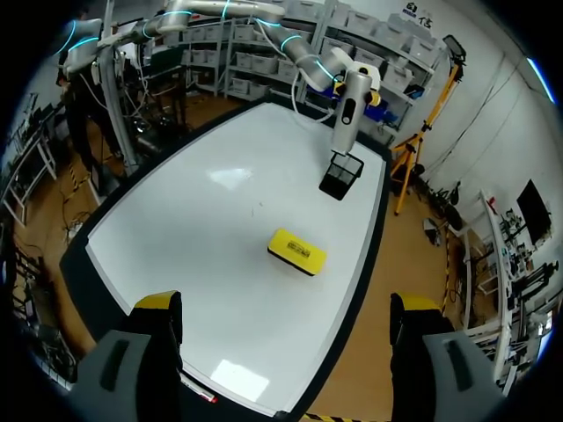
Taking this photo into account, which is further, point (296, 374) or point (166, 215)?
point (166, 215)

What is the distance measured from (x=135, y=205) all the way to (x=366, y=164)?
2.383ft

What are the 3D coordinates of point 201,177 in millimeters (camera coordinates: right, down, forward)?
(-214, -97, 430)

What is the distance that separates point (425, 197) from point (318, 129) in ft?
7.388

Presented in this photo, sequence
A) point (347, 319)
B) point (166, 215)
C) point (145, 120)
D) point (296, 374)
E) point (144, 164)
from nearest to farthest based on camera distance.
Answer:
point (296, 374) < point (347, 319) < point (166, 215) < point (144, 164) < point (145, 120)

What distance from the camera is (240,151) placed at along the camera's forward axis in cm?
50.8

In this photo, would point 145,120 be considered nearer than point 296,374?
No

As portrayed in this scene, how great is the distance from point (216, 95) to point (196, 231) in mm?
2828

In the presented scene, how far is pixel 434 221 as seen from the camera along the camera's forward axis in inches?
71.50

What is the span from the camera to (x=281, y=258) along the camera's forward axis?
34.1 centimetres

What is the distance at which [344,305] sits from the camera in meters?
0.327

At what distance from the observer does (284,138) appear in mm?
588

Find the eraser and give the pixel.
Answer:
(298, 251)

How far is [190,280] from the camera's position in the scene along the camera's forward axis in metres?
0.295

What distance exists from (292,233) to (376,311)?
47.27 inches

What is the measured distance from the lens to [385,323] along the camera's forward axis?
3.537ft

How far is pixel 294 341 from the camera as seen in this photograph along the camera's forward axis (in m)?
0.273

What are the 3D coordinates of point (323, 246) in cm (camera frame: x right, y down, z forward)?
(8.0, 6.8, 39.3)
